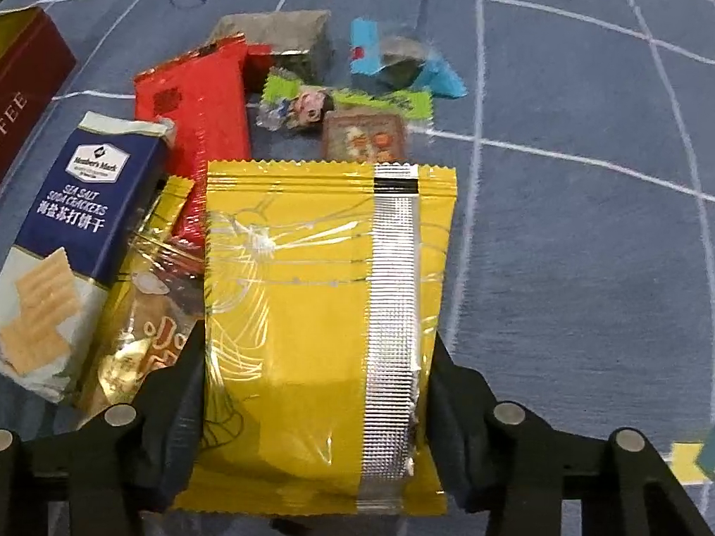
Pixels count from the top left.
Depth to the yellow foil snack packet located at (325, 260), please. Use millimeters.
110
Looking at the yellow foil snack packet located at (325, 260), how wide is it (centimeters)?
5.6
